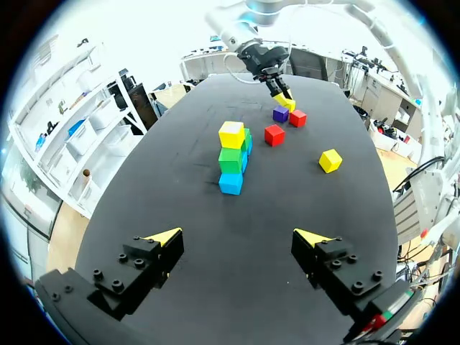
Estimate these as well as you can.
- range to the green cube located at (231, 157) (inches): 8.6
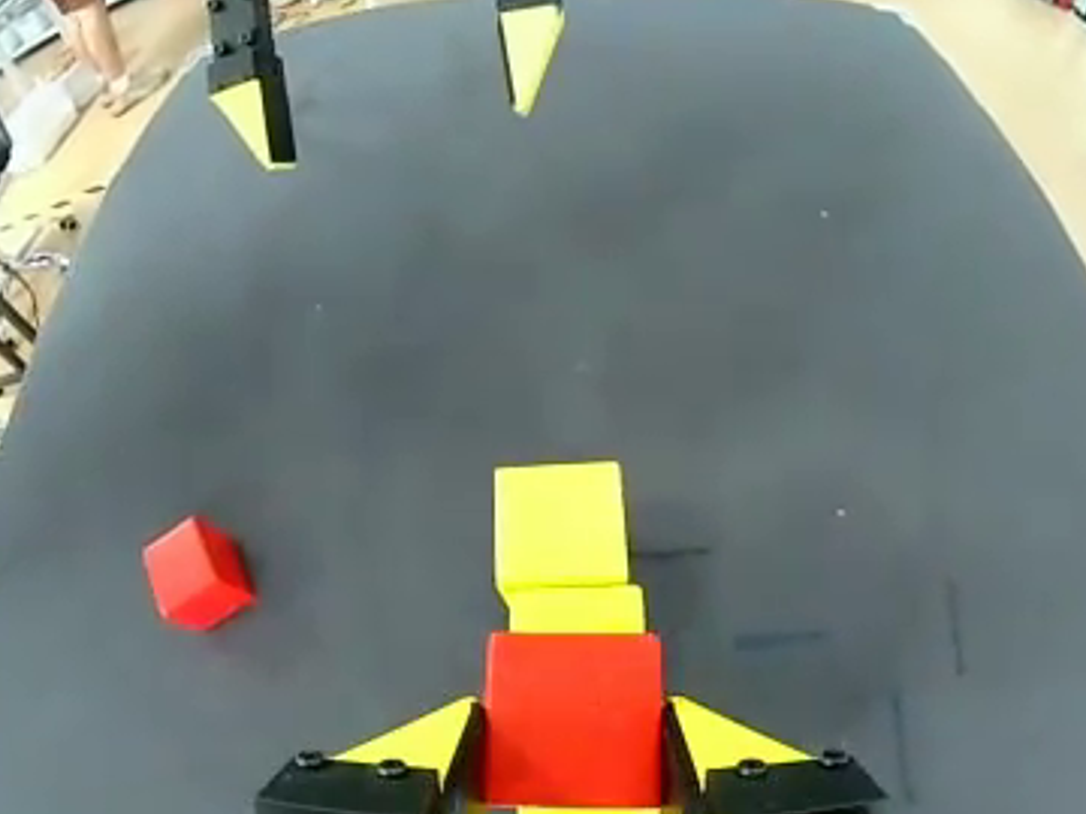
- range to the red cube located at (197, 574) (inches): 8.0
